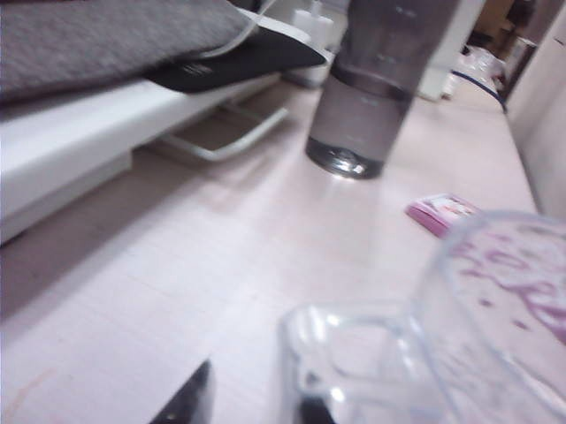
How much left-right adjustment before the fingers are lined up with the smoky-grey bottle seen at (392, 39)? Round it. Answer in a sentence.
Seen from the wrist camera, the smoky-grey bottle is offset from the fingertips by 0.07 metres to the right.
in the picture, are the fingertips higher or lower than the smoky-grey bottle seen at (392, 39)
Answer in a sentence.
In the picture, the fingertips appear lower than the smoky-grey bottle seen at (392, 39).
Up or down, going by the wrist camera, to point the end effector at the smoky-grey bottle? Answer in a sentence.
For the jaws to point directly at the smoky-grey bottle, the camera frame direction is up.
